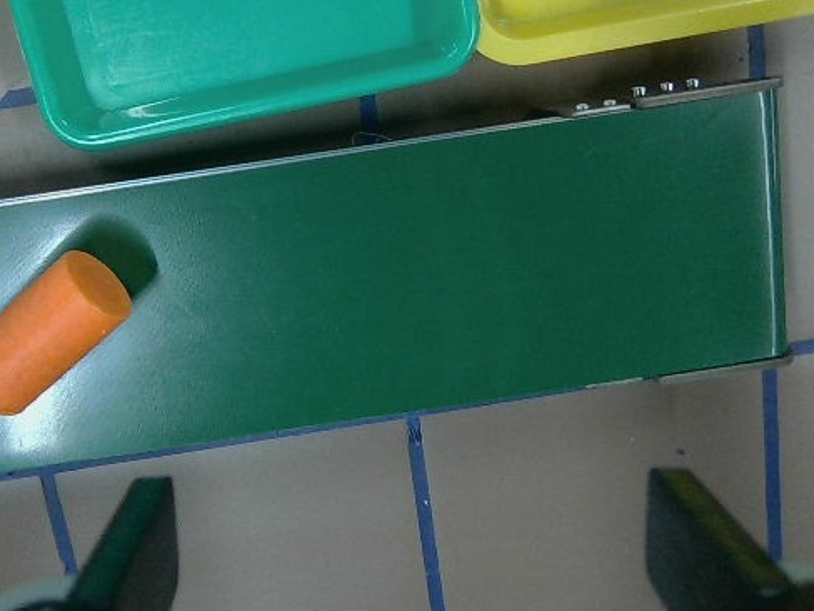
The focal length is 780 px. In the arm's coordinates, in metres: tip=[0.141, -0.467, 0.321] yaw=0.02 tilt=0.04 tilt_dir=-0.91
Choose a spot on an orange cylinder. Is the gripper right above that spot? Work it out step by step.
Orange cylinder: at (75, 302)
Spot straight below the gripper: (361, 252)
Error right in the image ≈ -0.143 m
Error up in the image ≈ -0.016 m
Image right, in the arm's axes = (cos(yaw), sin(yaw)) = (cos(0.02), sin(0.02)) = (1.000, 0.020)
Image up, in the arm's axes = (-sin(yaw), cos(yaw)) = (-0.020, 1.000)
Move = error right × image right + error up × image up = -0.143 × (1.000, 0.020) + (-0.016) × (-0.020, 1.000) = (-0.143, -0.019) m
Goal = tip + move = (0.141, -0.467) + (-0.143, -0.019) = (-0.002, -0.486) m
Length of the move = √((-0.143)² + (-0.019)²) = 0.144 m
Lined up (within 0.02 m)? 0.144 ≥ 0.02, so no
